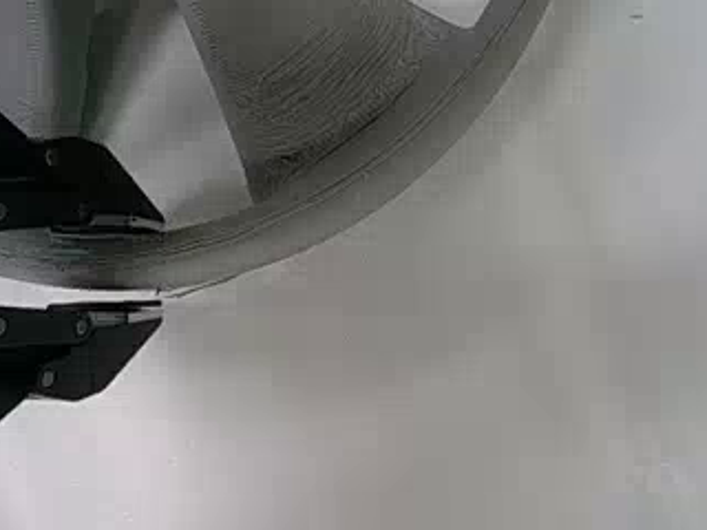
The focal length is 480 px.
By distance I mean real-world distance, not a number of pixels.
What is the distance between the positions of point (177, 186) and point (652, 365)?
0.605 ft

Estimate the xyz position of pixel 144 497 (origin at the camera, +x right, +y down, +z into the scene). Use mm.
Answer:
(-79, 88, 179)

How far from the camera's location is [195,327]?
17.9 cm

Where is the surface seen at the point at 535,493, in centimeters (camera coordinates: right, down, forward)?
(6.5, 8.2, 16.8)

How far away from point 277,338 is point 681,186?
6.10 inches

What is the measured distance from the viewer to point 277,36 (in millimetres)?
164

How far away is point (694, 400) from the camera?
16.5 cm

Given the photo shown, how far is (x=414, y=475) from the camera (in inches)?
6.76

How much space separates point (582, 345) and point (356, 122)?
0.363 ft

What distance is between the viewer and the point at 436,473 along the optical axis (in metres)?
0.171

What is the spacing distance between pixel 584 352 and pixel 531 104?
0.091 meters

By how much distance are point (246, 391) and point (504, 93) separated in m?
0.145

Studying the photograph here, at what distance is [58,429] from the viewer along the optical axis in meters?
0.181

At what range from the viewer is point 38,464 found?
0.181m

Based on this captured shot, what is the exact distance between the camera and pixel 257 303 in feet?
0.582

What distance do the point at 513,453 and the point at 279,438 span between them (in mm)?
85

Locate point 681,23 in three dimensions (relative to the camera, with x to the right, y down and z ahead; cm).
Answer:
(11.7, -8.7, 16.9)

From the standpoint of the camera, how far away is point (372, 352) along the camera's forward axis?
0.174 m
